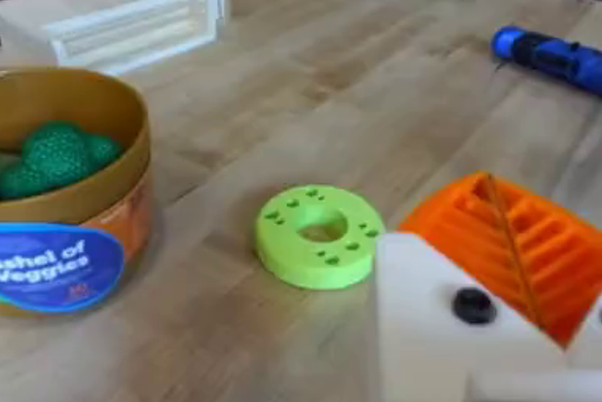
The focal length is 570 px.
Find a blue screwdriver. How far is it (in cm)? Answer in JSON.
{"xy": [587, 67], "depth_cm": 62.0}
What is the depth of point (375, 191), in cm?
46.4
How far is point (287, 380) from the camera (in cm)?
31.9
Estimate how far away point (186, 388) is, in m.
0.31
